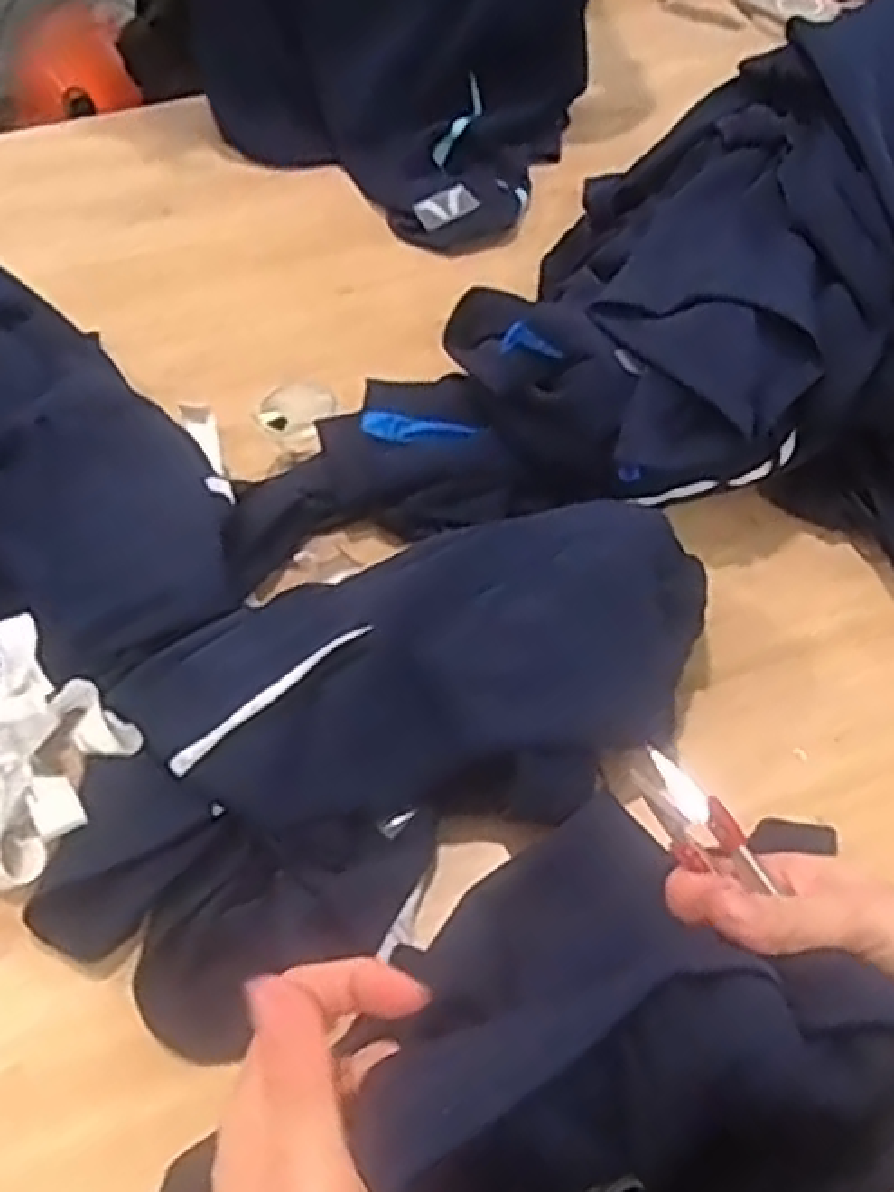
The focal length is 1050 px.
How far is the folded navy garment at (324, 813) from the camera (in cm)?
58.8
